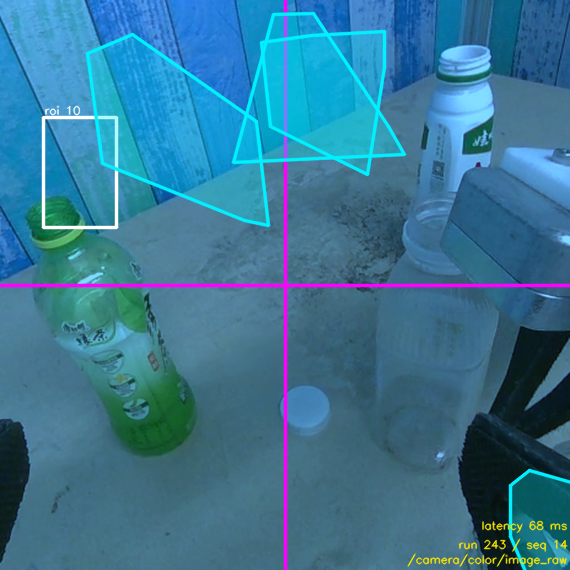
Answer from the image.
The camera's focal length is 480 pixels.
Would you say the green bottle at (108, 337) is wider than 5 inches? no
